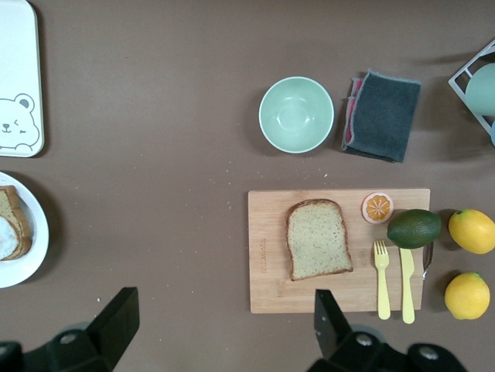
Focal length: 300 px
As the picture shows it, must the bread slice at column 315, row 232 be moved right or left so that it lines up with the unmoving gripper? Left
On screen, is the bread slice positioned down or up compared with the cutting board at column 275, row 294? Up
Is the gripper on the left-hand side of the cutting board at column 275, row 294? Yes
